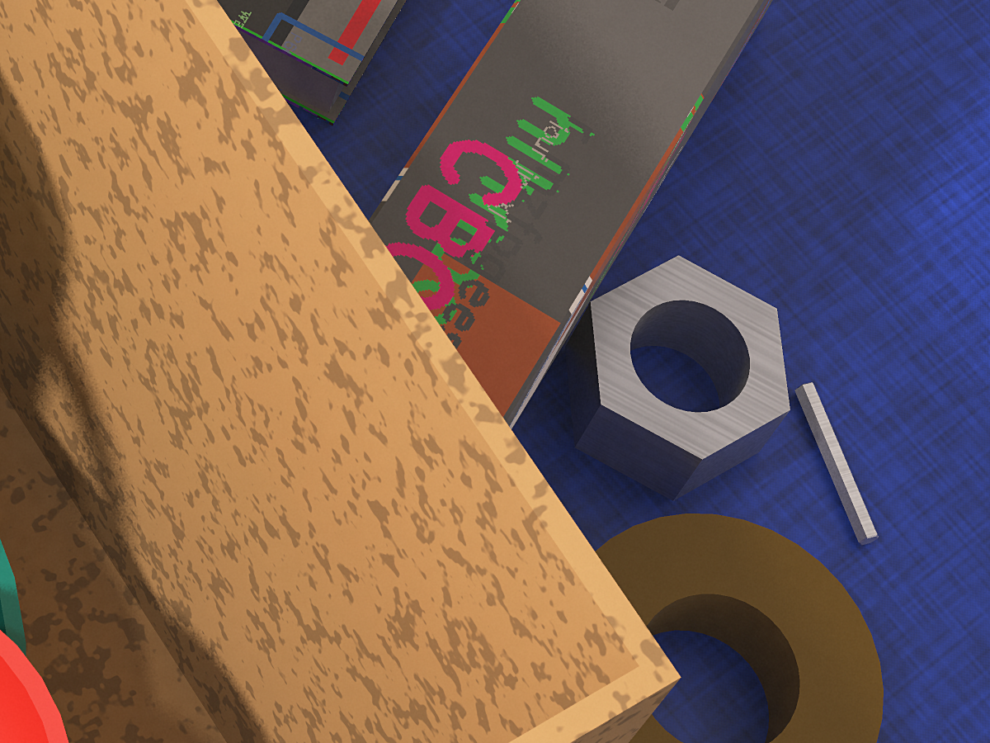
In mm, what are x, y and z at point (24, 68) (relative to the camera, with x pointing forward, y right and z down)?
(506, -76, -49)

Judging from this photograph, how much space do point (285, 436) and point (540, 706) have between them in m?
0.066

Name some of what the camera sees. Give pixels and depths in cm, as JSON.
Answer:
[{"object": "nut", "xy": [693, 329], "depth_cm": 62.4}]

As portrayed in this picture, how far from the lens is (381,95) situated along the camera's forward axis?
0.643 meters

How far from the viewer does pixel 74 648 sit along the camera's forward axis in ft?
1.876

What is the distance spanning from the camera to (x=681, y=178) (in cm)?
65.1

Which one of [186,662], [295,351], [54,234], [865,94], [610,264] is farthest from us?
[865,94]

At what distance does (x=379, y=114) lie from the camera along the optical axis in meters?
0.641

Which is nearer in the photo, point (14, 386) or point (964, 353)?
point (14, 386)

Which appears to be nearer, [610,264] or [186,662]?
[186,662]

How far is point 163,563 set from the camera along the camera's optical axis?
55.6cm

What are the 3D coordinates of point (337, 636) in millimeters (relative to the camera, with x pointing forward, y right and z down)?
(500, -25, 43)

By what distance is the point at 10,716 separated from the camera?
500mm

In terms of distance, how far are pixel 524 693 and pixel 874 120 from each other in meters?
0.256

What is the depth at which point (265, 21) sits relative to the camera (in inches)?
24.60

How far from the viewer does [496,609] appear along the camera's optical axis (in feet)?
1.451

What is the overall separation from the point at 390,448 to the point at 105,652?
0.142 m

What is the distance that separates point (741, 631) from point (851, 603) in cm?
2.2
